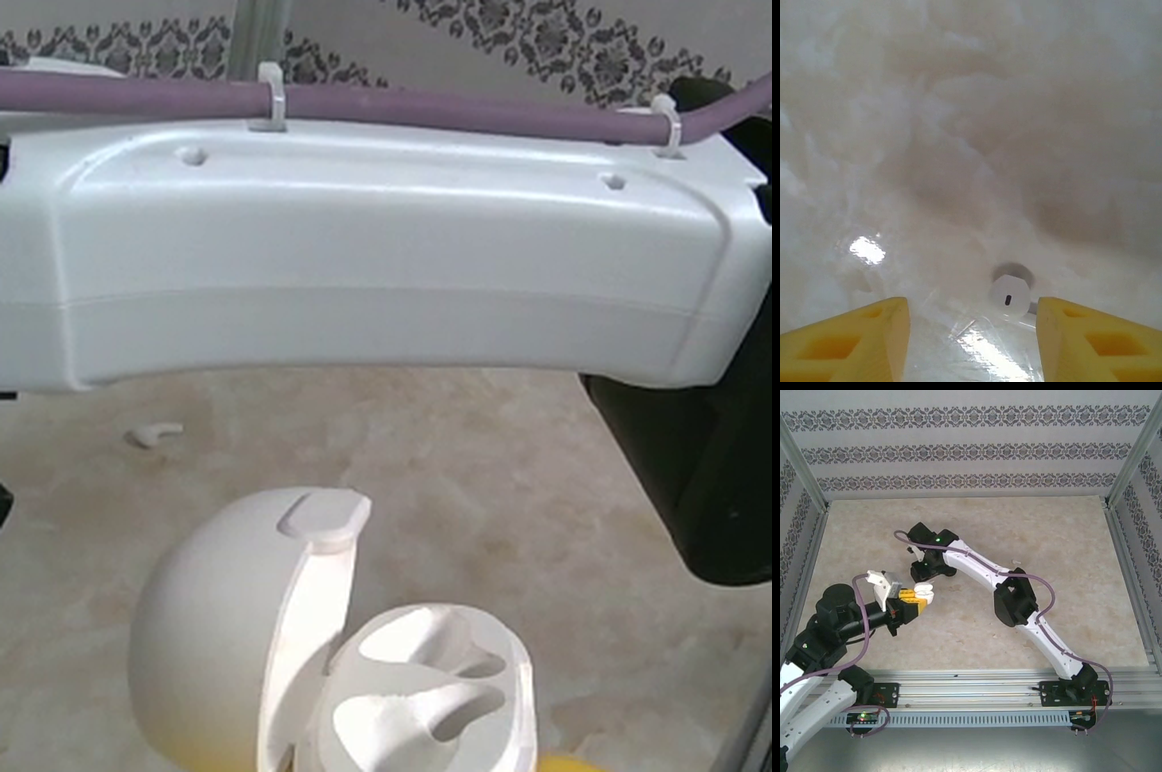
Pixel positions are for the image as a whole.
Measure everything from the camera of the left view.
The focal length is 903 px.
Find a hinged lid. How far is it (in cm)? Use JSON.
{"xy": [227, 640], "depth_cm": 7.0}
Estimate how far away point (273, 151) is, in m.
0.183
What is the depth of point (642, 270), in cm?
20.7
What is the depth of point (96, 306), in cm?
18.3
